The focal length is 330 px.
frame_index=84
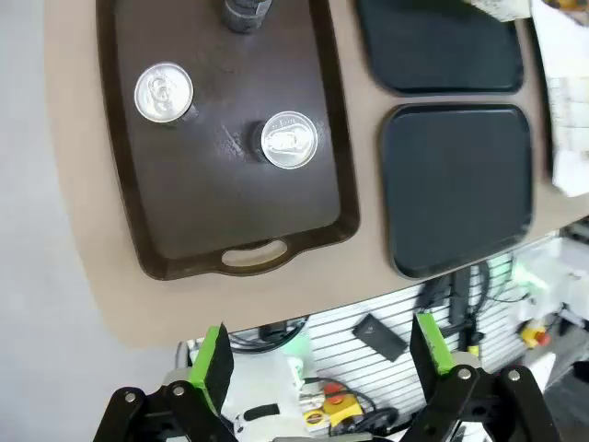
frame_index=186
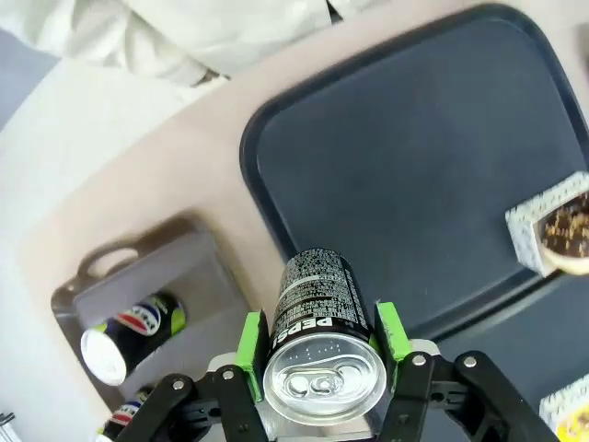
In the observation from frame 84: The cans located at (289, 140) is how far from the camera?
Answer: 11 inches
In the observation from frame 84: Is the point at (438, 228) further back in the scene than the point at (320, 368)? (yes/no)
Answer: No
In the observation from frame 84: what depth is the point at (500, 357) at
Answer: 35 inches
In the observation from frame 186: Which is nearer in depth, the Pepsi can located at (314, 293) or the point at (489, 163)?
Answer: The Pepsi can located at (314, 293)
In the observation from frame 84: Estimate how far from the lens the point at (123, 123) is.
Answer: 13 inches
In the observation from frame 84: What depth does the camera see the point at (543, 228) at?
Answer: 23 inches
